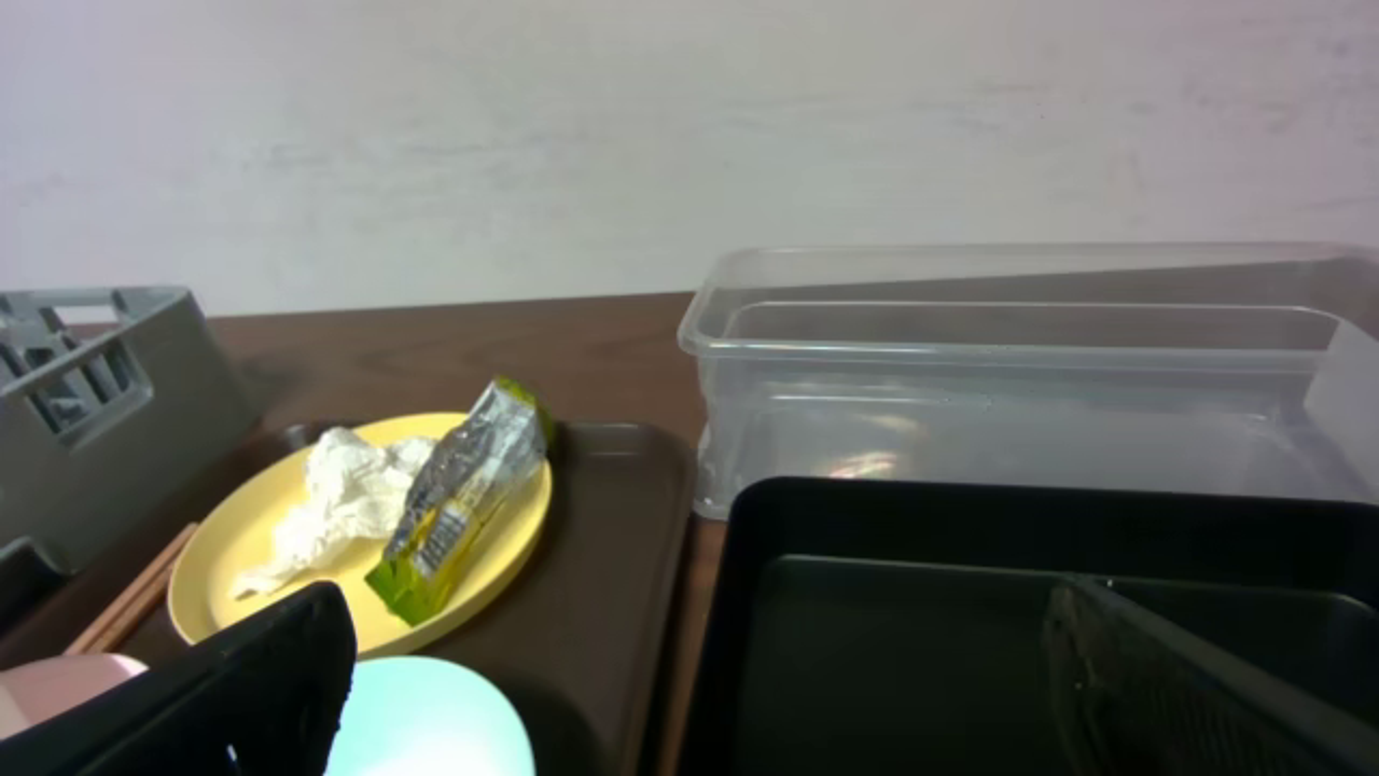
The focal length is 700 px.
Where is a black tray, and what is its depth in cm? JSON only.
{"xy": [925, 626], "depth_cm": 29.1}
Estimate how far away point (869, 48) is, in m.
0.515
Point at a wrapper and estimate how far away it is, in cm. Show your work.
Location: (460, 501)
Edges: (384, 598), (535, 401)
Span in pixels = √((535 − 384)² + (598 − 401)²) = 248 px
Real span ≈ 12.3 cm
Distance = focal length × real span / span in pixels = 700 × 12.3 / 248 = 34.7 cm
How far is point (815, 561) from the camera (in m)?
0.328
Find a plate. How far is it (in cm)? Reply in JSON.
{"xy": [235, 583], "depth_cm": 33.7}
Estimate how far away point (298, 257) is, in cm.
64.1
